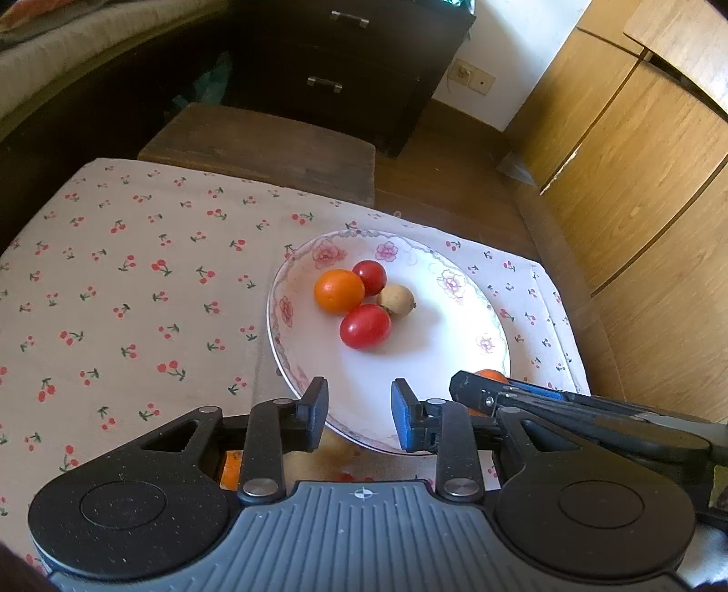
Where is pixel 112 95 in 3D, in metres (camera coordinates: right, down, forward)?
(-0.340, -0.289, 0.298)

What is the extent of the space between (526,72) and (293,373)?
1392 mm

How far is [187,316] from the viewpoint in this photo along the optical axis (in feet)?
0.717

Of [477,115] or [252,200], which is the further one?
[477,115]

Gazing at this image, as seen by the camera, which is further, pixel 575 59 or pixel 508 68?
pixel 508 68

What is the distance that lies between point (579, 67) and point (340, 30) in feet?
2.631

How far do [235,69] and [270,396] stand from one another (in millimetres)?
879

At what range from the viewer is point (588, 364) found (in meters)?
0.697

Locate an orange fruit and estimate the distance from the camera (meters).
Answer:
(339, 290), 0.238 meters

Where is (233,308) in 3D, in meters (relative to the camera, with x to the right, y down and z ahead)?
(-0.095, 0.000, 0.237)

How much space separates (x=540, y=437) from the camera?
0.082m

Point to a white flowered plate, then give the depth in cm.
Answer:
(455, 328), 28.4 cm

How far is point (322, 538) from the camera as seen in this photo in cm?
4.8

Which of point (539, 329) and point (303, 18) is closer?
point (539, 329)

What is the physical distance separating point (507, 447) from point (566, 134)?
3.754 ft

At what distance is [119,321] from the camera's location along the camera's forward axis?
193mm

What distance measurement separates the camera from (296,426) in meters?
0.101

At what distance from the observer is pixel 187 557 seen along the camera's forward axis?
38 mm

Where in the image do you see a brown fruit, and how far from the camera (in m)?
(396,298), 0.255 m

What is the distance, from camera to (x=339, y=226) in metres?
0.318
